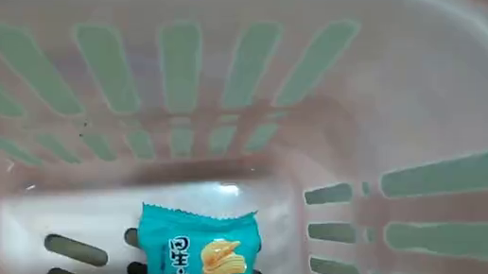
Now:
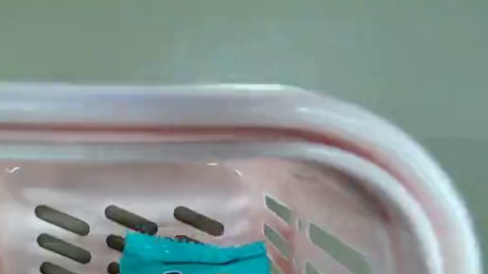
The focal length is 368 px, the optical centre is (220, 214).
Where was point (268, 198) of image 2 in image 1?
[310, 194]
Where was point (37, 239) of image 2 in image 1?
out of view
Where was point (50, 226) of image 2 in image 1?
[63, 258]
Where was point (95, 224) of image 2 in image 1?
[114, 252]
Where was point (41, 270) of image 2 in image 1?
out of view
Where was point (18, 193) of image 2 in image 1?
[27, 222]
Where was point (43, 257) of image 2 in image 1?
out of view
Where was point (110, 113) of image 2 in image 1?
out of view
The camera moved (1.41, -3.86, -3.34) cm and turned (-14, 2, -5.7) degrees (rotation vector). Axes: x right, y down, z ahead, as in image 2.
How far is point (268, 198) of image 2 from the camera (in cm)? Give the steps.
Same point in image 1: (310, 194)
Lens distortion: small
With the camera's turn undone = (310, 194) rotated by (14, -2, 5.7) degrees = (306, 110)
Shift in y = 110 − 198 = -88 px
Pixels from centre = 110 − 214 = -104 px
Depth = (focal length × move down − pixels from centre × move ahead) ÷ shift = (368 × (-3.86) − (-104) × (-3.34)) ÷ (-88) = (-1420.48 − 347.36) ÷ (-88) = -1767.84 ÷ (-88) = 20.1 cm
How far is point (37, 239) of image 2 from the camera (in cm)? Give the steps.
Same point in image 1: out of view, so can't triangulate
Depth by eye ≈ 22.0 cm
